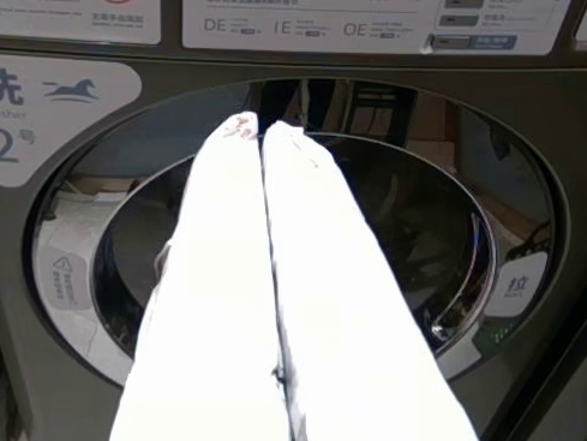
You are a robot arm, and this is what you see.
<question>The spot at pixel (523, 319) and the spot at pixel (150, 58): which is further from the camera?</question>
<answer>The spot at pixel (523, 319).</answer>
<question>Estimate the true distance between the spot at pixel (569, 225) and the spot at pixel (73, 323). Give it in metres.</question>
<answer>0.522 m.</answer>
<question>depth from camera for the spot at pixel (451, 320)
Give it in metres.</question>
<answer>0.909 m.</answer>
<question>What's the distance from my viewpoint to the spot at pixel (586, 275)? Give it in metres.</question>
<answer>0.883 m.</answer>
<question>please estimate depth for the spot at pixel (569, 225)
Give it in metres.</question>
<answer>0.802 m.</answer>
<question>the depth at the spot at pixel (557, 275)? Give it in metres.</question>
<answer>0.864 m.</answer>
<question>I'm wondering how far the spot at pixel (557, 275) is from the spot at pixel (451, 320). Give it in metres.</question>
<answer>0.120 m.</answer>
